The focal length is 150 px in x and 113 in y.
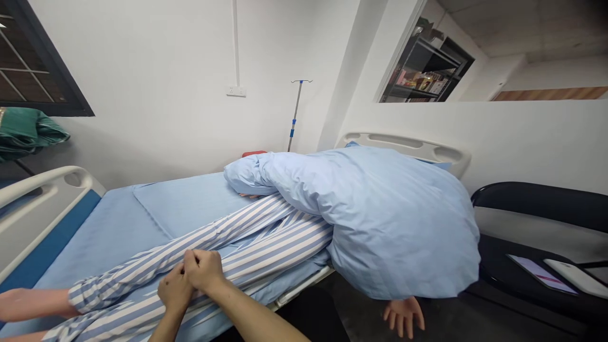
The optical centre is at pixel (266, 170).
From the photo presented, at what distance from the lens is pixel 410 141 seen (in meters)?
1.11

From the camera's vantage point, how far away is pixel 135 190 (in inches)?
33.87

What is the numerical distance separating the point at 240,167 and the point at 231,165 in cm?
8.5

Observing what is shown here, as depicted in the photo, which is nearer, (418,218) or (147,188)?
(418,218)

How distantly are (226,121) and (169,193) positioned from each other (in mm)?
925

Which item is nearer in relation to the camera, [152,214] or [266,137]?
[152,214]

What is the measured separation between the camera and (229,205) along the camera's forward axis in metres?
0.79

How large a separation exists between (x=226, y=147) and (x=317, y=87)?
1.06 m

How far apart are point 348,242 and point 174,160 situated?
1442 mm

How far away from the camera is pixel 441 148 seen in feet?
3.40

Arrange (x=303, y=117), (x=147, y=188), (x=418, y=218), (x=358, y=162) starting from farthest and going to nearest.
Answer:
(x=303, y=117) → (x=147, y=188) → (x=358, y=162) → (x=418, y=218)

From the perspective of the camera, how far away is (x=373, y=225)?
0.36 meters

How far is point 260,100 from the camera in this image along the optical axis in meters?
1.31

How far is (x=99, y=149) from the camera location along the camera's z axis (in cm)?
103.6

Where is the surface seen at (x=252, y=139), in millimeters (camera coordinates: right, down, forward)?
(-142, -411, 1492)

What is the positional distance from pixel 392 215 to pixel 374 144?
117.0 cm

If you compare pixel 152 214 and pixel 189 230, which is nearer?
pixel 189 230

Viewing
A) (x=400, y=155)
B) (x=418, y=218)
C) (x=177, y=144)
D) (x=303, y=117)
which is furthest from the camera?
(x=303, y=117)

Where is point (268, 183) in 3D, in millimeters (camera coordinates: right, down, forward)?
(13, 78, 696)

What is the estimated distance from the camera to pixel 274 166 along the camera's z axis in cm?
63.3

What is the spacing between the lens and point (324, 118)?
1381 mm

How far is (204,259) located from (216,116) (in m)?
1.33

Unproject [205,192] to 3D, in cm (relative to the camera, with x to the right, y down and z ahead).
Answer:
(-36.1, 17.6, 87.8)
